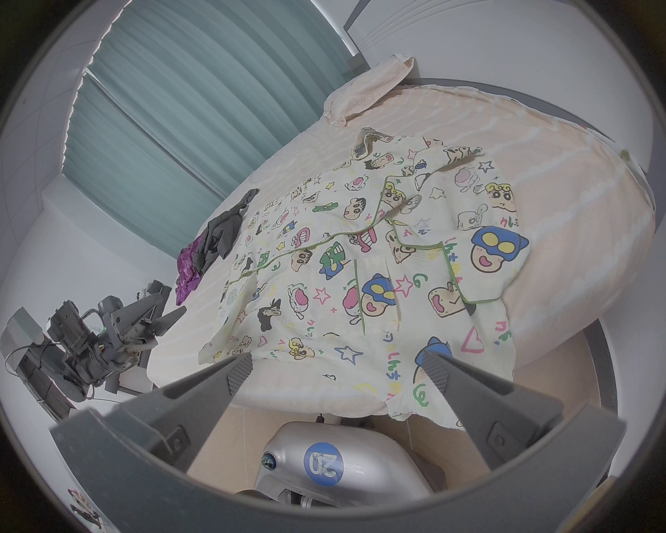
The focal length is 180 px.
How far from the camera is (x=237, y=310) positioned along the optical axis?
1.057 feet

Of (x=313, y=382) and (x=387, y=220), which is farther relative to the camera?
(x=387, y=220)

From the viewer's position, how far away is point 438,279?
133 millimetres

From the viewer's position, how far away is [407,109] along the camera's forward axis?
15.73 inches

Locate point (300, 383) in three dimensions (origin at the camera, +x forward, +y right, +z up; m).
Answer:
(0.194, -0.039, -0.142)

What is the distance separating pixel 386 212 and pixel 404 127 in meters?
0.306

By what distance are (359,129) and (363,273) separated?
52.7cm

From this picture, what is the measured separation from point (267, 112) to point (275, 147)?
314 mm

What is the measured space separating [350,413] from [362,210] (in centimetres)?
27.7

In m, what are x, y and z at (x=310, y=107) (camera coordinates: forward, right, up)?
(1.154, -0.178, 1.298)

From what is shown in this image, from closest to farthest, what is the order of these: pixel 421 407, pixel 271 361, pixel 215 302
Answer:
pixel 421 407 → pixel 271 361 → pixel 215 302

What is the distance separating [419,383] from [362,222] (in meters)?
0.208

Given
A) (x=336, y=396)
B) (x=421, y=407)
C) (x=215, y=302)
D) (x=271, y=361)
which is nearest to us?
(x=421, y=407)

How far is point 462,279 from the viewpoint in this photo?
12.5 cm

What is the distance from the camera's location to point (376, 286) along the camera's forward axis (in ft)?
0.637

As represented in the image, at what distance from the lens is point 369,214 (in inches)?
9.92

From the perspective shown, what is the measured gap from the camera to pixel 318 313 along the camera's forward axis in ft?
0.726

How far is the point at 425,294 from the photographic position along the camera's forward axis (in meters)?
0.139

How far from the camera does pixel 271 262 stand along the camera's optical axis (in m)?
0.335

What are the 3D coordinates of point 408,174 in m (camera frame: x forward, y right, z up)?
(0.246, 0.117, 0.142)

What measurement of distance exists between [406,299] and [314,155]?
579 mm

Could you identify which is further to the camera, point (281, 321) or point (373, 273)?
point (281, 321)
